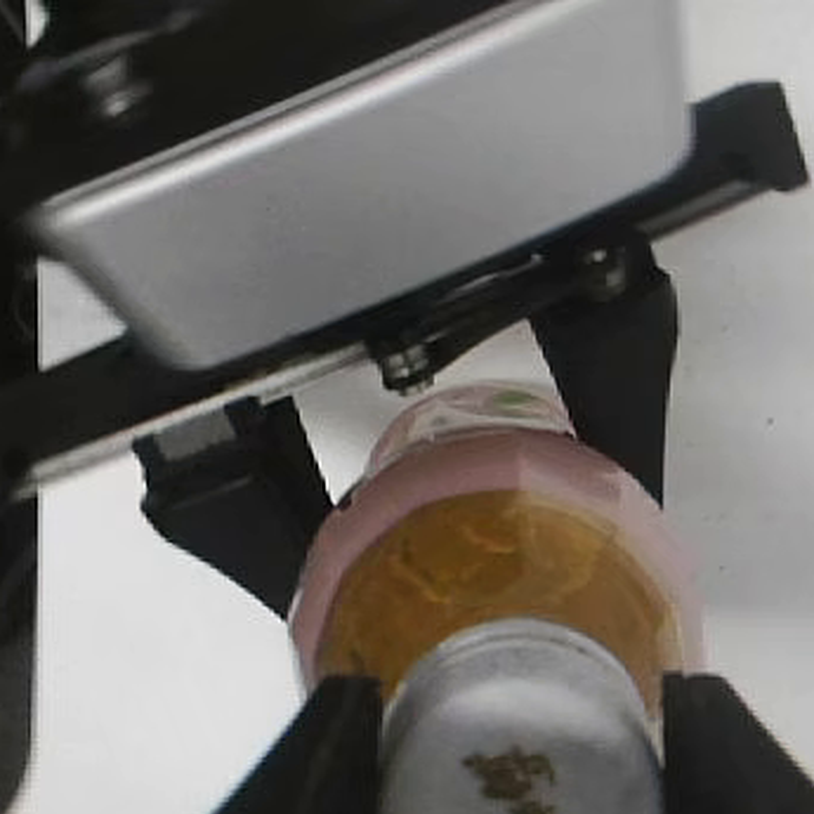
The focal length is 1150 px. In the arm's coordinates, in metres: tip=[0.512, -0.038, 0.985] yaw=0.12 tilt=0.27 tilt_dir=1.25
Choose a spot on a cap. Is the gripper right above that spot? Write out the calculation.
Cap: at (522, 777)
Spot straight below the gripper: (525, 766)
Error right in the picture ≈ -0.002 m
Error up in the picture ≈ 0.005 m
Picture right, in the arm's axes = (cos(yaw), sin(yaw)) = (cos(0.12), sin(0.12)) = (0.993, 0.120)
Picture up, in the arm's axes = (-sin(yaw), cos(yaw)) = (-0.120, 0.993)
Move = error right * picture right + error up * picture up = -0.002 * (0.993, 0.120) + 0.005 * (-0.120, 0.993) = (-0.003, 0.005) m
Target = tip + move = (0.512, -0.038) + (-0.003, 0.005) = (0.509, -0.033) m
Length of the move = sqrt((-0.003)^2 + 0.005^2) = 0.006 m
Lined up (within 0.02 m)? 0.006 < 0.02, so yes
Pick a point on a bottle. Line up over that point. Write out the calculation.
Bottle: at (496, 576)
Spot straight below the gripper: (525, 766)
Error right in the picture ≈ 0.000 m
Error up in the picture ≈ 0.016 m
Picture right, in the arm's axes = (cos(yaw), sin(yaw)) = (cos(0.12), sin(0.12)) = (0.993, 0.120)
Picture up, in the arm's axes = (-sin(yaw), cos(yaw)) = (-0.120, 0.993)
Move = error right * picture right + error up * picture up = 0.000 * (0.993, 0.120) + 0.016 * (-0.120, 0.993) = (-0.002, 0.016) m
Target = tip + move = (0.512, -0.038) + (-0.002, 0.016) = (0.510, -0.022) m
Length of the move = sqrt((-0.002)^2 + 0.016^2) = 0.016 m
Lined up before moving (within 0.02 m)? 0.016 < 0.02, so yes
